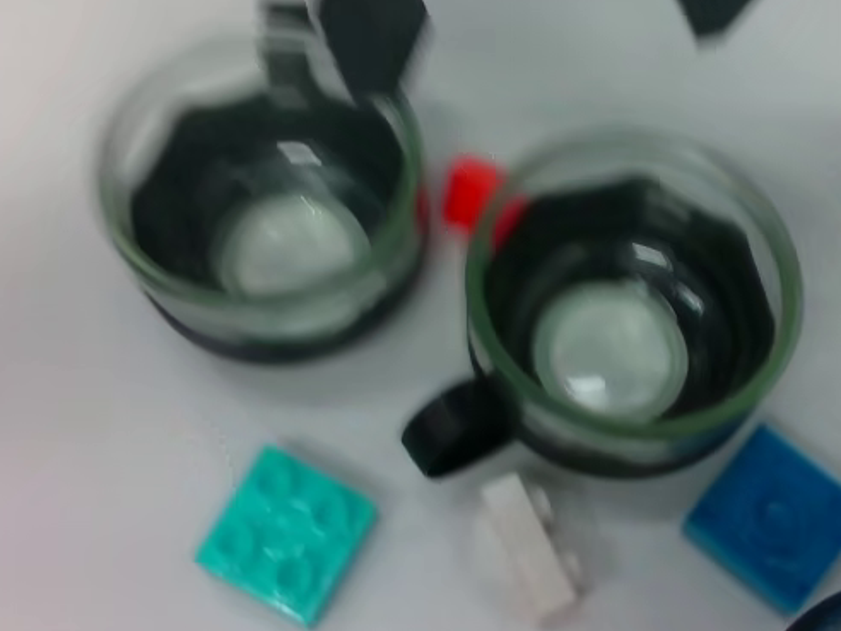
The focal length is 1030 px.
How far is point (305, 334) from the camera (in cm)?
24.8
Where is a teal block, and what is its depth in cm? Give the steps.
Position in the image: (284, 542)
Opposite edges: (232, 503), (346, 568)
Size in the image = sqrt((346 - 232)**2 + (568 - 503)**2) = 131 px
Physical size ~ 3.1 cm
Distance from the camera = focal length * physical size / size in the image = 1030 * 3.1 / 131 = 24.4 cm
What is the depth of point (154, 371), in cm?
26.6
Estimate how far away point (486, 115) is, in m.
0.300
